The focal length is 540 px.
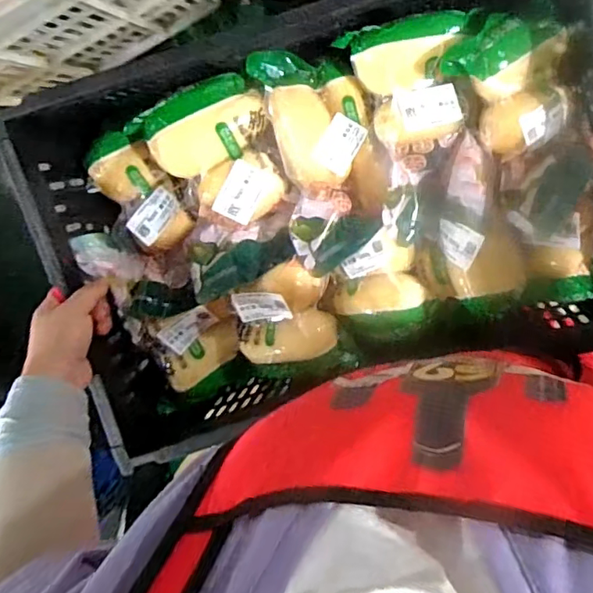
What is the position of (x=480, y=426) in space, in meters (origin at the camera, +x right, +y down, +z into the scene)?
(0.091, 0.060, 0.269)

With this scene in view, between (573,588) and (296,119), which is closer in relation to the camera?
(573,588)

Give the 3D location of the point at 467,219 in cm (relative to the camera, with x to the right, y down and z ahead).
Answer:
(18.4, -8.4, 55.1)

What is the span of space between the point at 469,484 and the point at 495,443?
2.5cm

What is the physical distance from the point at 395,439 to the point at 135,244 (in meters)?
0.48

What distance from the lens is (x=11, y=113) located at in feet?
1.78

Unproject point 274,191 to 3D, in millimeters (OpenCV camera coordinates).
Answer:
(-20, -120, 594)

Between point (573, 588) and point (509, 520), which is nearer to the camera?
point (573, 588)

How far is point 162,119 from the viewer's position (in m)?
0.58

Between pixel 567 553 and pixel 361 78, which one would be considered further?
pixel 361 78

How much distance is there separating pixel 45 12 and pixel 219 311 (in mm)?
383

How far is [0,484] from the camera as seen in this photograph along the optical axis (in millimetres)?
493

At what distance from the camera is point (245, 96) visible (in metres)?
0.56

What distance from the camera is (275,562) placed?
249 mm

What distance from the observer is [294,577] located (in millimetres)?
244

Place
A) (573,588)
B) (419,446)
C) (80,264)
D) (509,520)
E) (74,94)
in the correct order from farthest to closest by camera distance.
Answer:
(80,264) > (74,94) > (419,446) > (509,520) > (573,588)

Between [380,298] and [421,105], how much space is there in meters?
0.21

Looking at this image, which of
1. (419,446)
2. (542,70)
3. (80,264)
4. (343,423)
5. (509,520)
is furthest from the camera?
(80,264)

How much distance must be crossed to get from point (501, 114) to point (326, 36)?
0.20m

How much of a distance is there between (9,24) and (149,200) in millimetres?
235

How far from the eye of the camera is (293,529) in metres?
0.26

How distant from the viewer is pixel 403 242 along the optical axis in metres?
0.58

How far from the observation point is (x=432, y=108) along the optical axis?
52.0 cm
